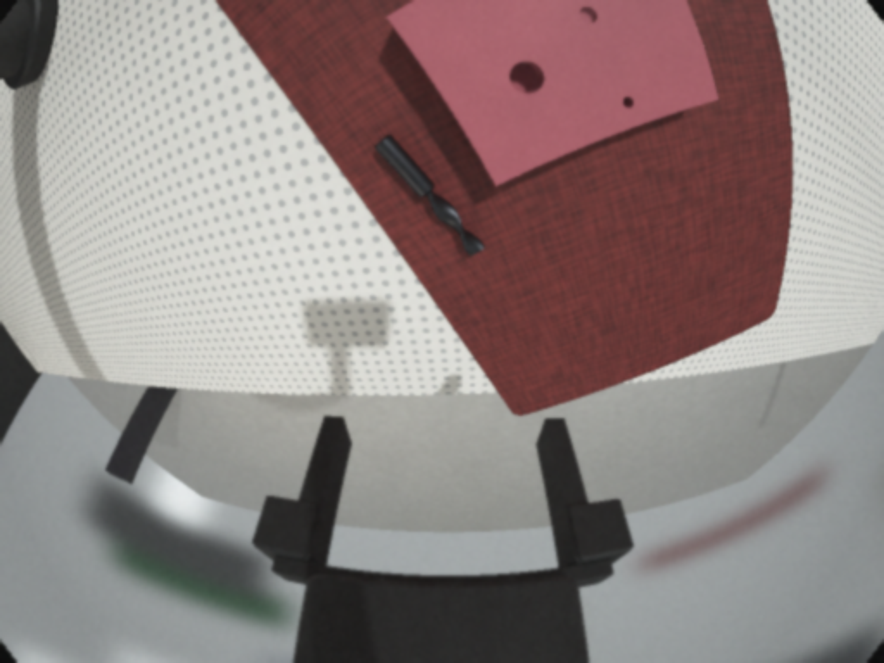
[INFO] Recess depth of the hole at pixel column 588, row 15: 3 millimeters
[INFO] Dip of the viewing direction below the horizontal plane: 47 degrees
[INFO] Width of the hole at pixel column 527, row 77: 14 millimeters
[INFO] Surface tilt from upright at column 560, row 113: 90 degrees
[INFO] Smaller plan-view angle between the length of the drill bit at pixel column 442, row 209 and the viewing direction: 40 degrees
